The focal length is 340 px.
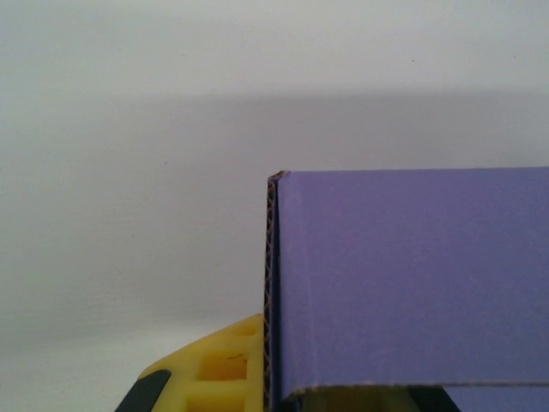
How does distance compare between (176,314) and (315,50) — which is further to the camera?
(315,50)

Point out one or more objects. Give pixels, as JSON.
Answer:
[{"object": "card", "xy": [413, 274]}]

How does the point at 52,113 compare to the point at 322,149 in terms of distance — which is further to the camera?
the point at 322,149

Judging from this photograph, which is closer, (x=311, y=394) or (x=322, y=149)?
(x=311, y=394)

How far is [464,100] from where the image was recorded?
10.74 inches

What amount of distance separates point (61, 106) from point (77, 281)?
0.098m

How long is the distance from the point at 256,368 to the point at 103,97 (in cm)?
18.6

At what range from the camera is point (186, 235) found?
0.181 meters

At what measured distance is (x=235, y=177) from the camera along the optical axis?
20.0cm

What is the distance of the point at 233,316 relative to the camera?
0.174 m

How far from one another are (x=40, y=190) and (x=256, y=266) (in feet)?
0.387

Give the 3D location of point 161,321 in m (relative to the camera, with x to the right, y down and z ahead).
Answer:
(-0.054, 0.057, 0.165)

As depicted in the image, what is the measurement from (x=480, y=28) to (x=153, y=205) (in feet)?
1.089

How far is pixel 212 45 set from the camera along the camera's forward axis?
22.6 cm

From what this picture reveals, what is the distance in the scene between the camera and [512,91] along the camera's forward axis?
293 millimetres

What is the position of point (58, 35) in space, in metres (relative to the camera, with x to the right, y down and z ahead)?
(-0.128, -0.102, 0.200)

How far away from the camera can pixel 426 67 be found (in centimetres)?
27.4

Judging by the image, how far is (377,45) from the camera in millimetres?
267
